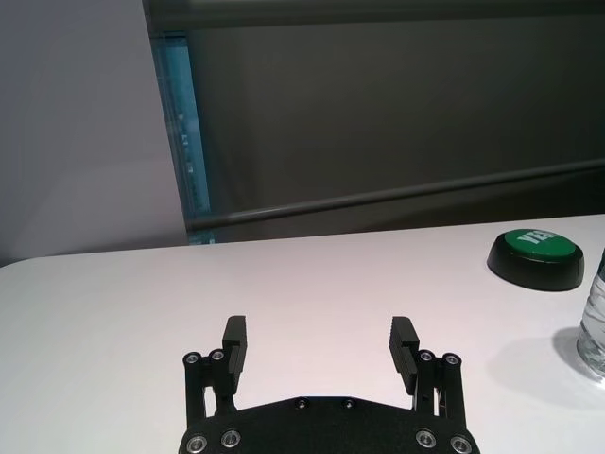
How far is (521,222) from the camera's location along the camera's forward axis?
519mm

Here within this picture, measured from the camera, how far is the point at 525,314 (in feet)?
1.07

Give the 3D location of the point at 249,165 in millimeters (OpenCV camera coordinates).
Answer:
(-117, -143, 863)

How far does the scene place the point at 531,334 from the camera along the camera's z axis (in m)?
0.30

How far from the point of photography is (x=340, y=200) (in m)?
0.75

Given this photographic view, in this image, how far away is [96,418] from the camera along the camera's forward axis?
0.814 ft

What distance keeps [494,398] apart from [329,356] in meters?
0.12

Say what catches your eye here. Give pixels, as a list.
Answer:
- blue lit strip (179, 132)

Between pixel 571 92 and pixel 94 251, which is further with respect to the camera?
pixel 571 92

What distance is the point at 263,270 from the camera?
1.404 ft

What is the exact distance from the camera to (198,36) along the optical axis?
751mm

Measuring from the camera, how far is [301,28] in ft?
2.53

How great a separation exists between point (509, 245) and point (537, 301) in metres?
0.06

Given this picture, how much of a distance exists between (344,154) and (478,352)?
26.15 inches

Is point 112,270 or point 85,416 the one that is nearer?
point 85,416

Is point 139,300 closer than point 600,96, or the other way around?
point 139,300

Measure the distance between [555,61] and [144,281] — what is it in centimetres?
104.2

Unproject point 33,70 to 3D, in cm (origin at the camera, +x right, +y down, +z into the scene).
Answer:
(-30.0, -17.6, 41.4)
